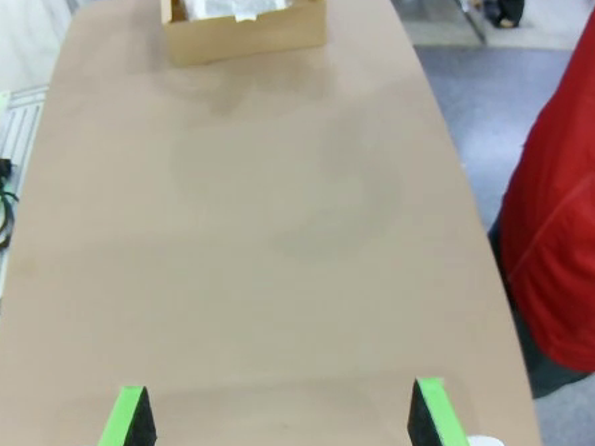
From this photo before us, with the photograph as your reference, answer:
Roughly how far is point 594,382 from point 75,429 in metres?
1.520

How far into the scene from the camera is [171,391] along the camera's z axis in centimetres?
46.3

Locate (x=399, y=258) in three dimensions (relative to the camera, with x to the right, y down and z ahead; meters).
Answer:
(0.115, 0.039, 0.539)

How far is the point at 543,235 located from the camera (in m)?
0.554

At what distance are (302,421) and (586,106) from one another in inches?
17.93

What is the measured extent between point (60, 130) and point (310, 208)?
1.321 feet

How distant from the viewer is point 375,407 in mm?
451

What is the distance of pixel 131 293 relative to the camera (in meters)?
0.524

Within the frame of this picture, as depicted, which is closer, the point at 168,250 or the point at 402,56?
the point at 168,250

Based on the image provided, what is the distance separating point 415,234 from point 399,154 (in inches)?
4.73

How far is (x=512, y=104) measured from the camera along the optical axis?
193.6 cm

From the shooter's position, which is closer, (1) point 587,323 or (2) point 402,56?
(1) point 587,323

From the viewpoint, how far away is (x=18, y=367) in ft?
1.559

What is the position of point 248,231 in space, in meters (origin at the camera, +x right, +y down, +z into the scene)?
(-0.056, 0.010, 0.562)

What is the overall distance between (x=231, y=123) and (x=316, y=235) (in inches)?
8.35

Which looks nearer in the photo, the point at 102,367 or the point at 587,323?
the point at 102,367

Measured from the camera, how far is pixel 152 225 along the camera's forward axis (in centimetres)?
57.2

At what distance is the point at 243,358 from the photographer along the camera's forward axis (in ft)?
1.580

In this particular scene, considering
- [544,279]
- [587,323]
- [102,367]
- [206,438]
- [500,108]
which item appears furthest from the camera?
[500,108]

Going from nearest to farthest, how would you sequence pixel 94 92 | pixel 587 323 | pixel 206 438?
pixel 206 438 → pixel 587 323 → pixel 94 92

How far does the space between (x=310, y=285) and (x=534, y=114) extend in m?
1.804

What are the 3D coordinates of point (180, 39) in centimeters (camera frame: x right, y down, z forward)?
(-17.2, -27.9, 68.4)

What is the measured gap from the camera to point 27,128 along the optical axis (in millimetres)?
864
